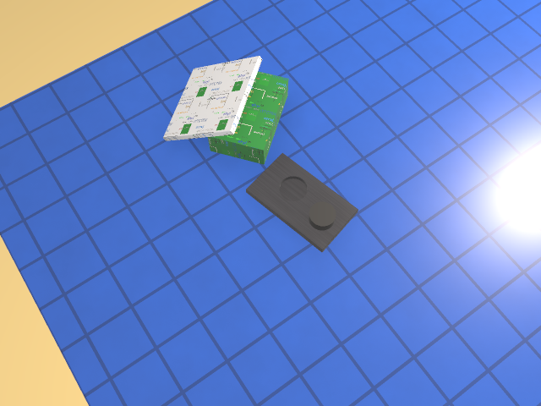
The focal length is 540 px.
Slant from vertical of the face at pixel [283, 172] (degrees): 89
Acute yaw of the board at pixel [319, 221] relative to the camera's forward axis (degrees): 49
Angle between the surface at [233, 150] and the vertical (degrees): 0
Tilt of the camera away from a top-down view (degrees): 25
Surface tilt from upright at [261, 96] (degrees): 90
